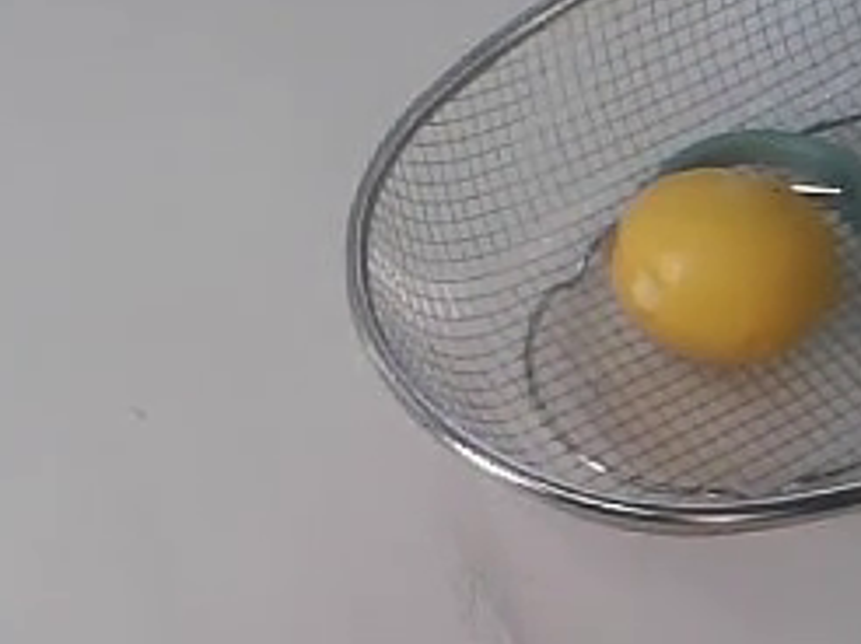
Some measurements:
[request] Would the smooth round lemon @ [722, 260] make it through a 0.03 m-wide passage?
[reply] No.
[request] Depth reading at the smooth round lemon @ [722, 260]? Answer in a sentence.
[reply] That's 0.479 m.
